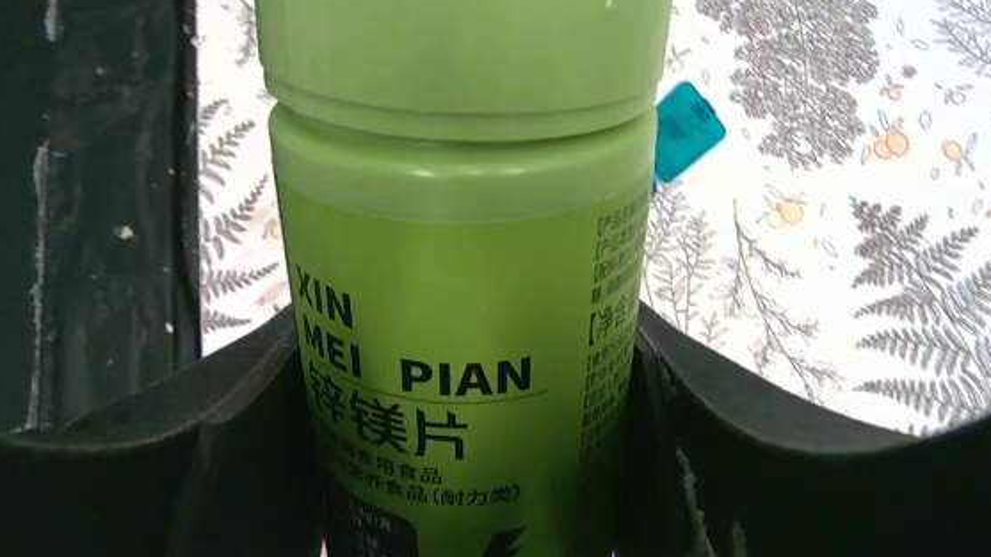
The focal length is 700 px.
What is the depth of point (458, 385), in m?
0.08
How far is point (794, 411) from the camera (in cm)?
7.8
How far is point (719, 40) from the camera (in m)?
0.33
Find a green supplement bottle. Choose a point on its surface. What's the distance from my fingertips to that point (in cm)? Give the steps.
Where the fingertips would meet: pixel (470, 290), depth ≈ 14.9 cm
Green supplement bottle: pixel (463, 66), depth ≈ 6.5 cm
Ahead = object depth - fingertip depth = 6.5 - 14.9 = -8.4 cm
Right of the fingertips ≈ 0.0 cm
Down from the fingertips ≈ -3.1 cm
Straight-line distance = √(ahead² + right² + down²) = √((-8.4)² + 0.0² + (-3.1)²) = 9.0 cm
